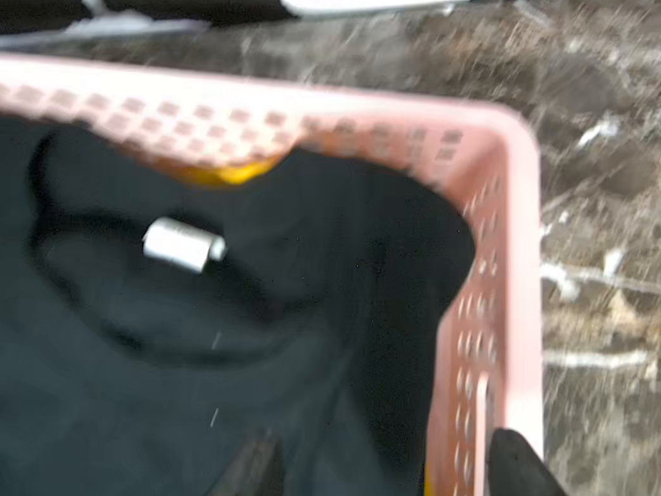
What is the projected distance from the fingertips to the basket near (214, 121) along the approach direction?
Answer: 11cm
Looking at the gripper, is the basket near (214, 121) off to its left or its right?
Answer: Left
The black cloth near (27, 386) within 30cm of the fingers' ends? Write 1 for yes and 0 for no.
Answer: 1
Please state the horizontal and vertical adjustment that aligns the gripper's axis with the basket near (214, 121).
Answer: Left by 7cm and up by 4cm
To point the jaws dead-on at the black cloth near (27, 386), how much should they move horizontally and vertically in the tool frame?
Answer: Left by 14cm and down by 5cm
